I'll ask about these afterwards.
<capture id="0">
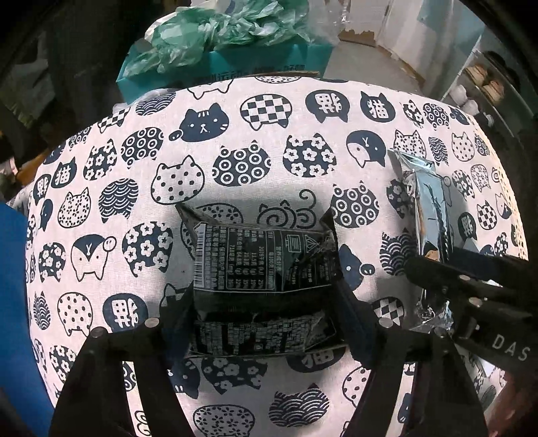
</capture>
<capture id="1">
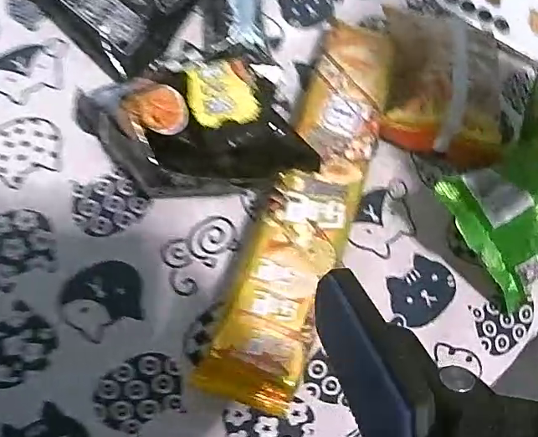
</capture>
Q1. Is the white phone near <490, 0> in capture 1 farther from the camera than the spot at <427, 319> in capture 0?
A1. yes

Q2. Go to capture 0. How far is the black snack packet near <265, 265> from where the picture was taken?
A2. 9.5 cm

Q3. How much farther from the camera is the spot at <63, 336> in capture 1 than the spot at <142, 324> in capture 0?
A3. 13.9 cm

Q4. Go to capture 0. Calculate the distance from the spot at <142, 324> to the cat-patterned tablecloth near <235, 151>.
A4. 12.3 cm

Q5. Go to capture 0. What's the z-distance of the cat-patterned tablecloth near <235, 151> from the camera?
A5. 13.9 cm

